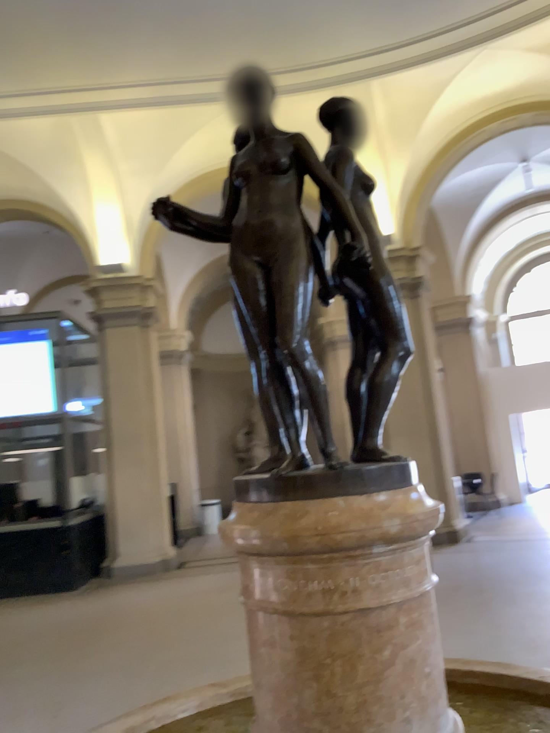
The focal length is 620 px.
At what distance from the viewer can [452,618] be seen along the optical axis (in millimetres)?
2779

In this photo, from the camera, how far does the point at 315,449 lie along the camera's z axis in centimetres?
138

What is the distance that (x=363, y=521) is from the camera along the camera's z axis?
1267mm

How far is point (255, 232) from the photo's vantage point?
1423mm

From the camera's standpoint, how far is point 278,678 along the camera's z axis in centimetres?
131

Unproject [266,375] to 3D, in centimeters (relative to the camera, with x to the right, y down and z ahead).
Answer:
(-2, 3, 151)

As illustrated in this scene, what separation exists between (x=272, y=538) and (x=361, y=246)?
0.73 meters

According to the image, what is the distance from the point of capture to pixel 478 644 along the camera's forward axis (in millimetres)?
2357

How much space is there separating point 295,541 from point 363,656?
268 millimetres

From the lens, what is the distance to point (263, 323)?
1.43m

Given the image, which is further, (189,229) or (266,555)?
(189,229)

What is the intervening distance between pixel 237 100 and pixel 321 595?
1150mm

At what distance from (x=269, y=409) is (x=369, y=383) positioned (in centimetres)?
26

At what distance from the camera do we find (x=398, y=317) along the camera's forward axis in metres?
1.52

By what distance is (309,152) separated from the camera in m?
1.47

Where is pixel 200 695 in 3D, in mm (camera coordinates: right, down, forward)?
(-274, 1200, 2230)

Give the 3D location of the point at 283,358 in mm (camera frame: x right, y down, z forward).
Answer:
(17, -15, 1378)

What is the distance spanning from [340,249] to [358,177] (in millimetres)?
191

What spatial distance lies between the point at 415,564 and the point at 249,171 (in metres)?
0.98
